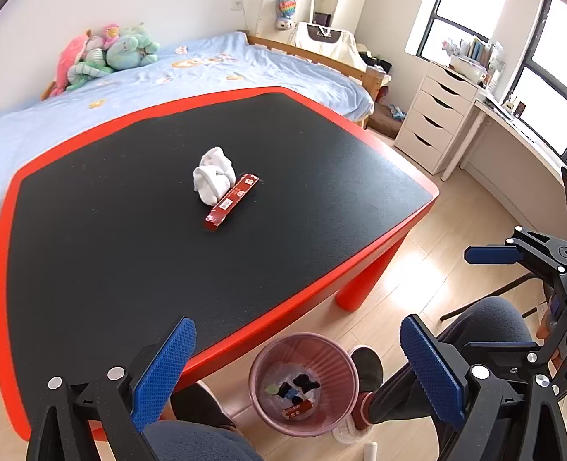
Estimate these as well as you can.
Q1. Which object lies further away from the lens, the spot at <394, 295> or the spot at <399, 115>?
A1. the spot at <399, 115>

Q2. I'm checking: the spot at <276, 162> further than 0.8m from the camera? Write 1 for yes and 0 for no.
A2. 0

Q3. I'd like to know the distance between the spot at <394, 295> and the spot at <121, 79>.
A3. approx. 1.422m

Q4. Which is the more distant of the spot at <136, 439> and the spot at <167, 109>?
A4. the spot at <167, 109>

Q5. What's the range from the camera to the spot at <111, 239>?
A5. approx. 0.241m

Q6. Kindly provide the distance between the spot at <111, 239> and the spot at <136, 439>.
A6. approx. 0.261m

